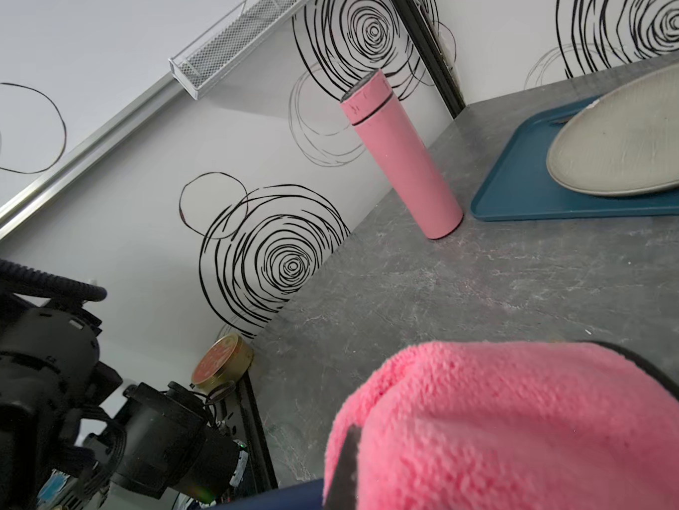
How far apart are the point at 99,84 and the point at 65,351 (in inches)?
21.16

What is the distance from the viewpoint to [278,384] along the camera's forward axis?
0.505 m

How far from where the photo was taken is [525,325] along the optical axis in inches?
11.48

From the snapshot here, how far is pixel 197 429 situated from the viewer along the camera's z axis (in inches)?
14.87

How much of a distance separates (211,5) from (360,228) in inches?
17.78

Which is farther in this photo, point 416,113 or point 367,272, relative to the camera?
point 416,113

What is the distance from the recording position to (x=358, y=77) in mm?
723

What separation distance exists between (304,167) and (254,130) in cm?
11.5

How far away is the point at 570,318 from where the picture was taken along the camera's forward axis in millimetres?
266

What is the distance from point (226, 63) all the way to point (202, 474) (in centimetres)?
53.2

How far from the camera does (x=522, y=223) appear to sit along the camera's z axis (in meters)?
0.380

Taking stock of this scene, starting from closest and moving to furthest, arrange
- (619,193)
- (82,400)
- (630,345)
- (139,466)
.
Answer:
(82,400)
(630,345)
(619,193)
(139,466)

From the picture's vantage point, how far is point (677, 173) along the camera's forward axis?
0.871 feet

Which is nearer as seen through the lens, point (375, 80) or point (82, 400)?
point (82, 400)

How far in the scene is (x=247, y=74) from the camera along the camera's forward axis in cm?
64.8

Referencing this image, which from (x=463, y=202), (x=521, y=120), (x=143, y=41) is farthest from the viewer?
(x=143, y=41)

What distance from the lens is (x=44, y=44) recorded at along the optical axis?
21.33 inches

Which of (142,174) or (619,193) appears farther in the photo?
(142,174)

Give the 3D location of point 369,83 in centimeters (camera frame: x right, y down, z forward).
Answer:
(3.6, -18.4, 37.8)

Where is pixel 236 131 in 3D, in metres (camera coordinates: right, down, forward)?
(-0.191, -0.219, 0.656)

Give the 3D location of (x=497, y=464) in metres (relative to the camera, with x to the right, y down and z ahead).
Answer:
(0.030, 0.036, 0.060)

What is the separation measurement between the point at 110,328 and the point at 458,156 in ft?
2.269

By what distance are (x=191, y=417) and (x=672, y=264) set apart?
1.531 ft
